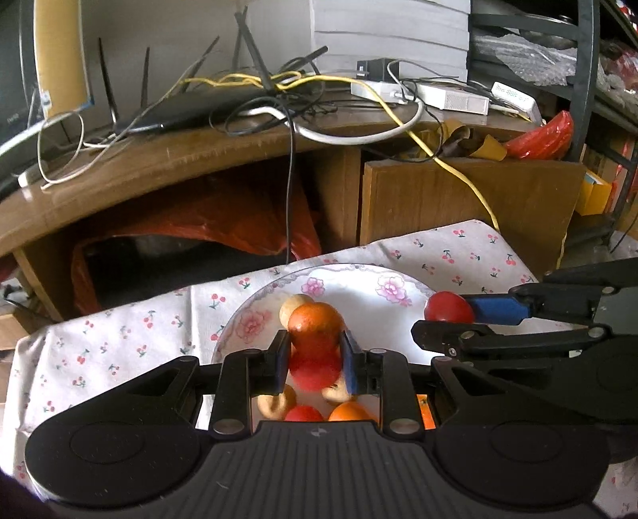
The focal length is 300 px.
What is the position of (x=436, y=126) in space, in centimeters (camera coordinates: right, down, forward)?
(13.2, -15.0, 29.4)

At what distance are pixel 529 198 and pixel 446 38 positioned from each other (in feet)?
1.522

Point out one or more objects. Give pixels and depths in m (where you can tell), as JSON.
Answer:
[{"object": "larger red tomato", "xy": [449, 306], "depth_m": 0.159}, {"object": "small red tomato", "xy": [315, 374], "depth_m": 0.136}, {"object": "beige ball", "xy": [295, 303]}, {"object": "curved wooden desk", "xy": [199, 156], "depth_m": 0.237}]

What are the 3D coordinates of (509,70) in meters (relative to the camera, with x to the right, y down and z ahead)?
(0.421, -0.424, 0.462)

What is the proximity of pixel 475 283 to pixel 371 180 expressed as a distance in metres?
0.142

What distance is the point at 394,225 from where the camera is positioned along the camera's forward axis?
311 millimetres

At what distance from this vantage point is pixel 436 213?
1.030ft

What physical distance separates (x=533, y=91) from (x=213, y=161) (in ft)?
2.033

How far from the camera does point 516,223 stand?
35.5cm

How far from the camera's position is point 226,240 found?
0.330m

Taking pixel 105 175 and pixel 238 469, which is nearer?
pixel 238 469

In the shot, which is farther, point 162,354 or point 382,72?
point 382,72

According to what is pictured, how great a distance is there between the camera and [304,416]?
156mm

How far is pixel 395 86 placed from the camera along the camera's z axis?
380 millimetres

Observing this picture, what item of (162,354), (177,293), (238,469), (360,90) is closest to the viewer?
(238,469)

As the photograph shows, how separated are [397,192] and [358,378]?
22.4 centimetres

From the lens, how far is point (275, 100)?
0.262 meters

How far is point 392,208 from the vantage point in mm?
298
